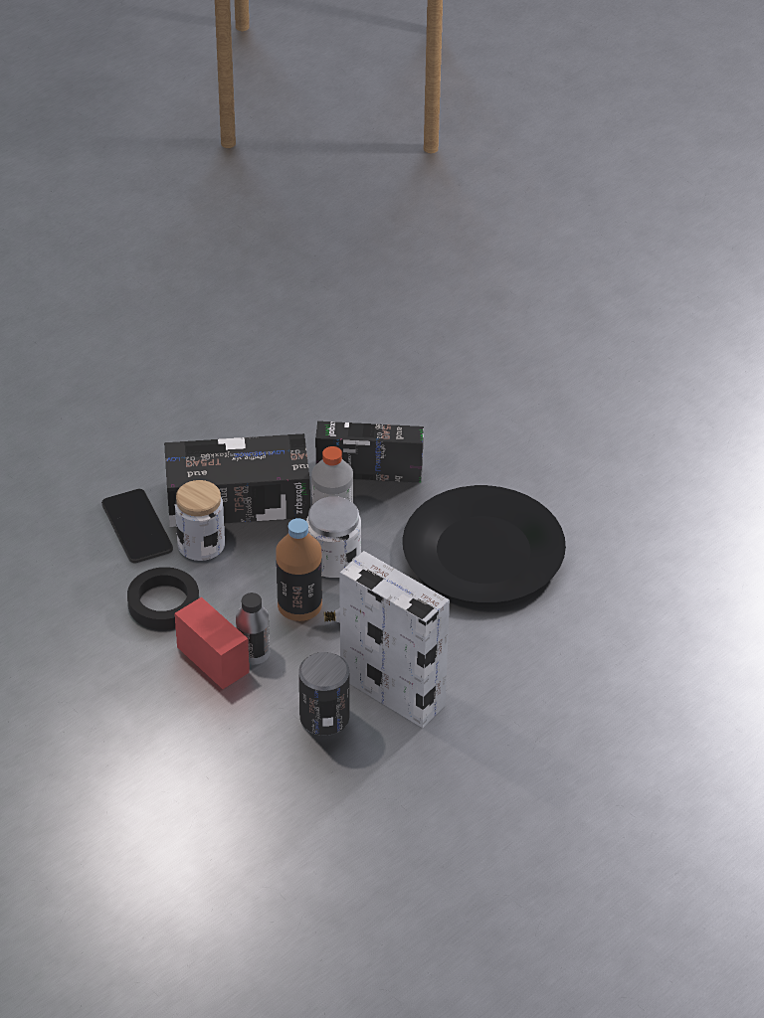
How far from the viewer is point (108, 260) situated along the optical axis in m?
4.524

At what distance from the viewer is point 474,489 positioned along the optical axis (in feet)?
13.449

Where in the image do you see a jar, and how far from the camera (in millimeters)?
(199, 520), 3936 millimeters

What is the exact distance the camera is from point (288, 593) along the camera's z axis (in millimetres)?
3878

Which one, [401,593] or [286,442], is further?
[286,442]

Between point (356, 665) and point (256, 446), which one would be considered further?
point (256, 446)

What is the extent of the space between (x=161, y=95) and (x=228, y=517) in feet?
3.807

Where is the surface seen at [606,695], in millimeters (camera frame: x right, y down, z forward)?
(337, 280, 3818)

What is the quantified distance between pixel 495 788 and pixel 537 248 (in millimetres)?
1239

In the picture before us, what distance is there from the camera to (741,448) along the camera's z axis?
4.198 m

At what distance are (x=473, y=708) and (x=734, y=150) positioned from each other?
4.819 ft

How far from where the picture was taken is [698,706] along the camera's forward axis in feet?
12.482

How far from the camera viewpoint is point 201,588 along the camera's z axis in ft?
13.011

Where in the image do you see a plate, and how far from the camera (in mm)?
(483, 544), 4032 mm

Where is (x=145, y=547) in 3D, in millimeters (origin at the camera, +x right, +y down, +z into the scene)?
(-373, 60, 4016)

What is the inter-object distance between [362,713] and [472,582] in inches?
12.41

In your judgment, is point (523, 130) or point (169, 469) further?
point (523, 130)

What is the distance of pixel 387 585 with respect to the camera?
365.3cm

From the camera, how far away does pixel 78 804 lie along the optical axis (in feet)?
12.018
